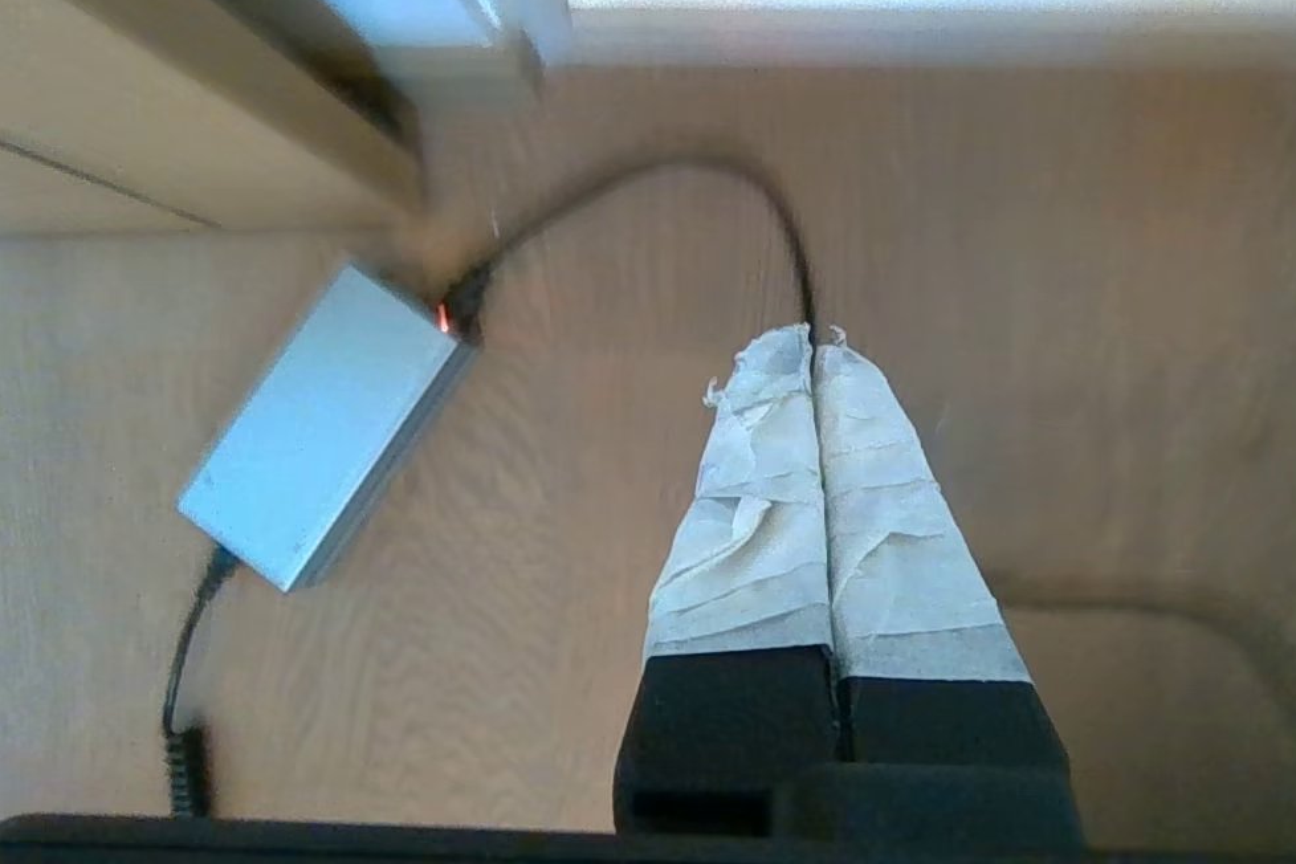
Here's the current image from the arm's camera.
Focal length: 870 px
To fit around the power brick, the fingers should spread 11.0 centimetres.
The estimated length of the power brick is 21.6 centimetres.
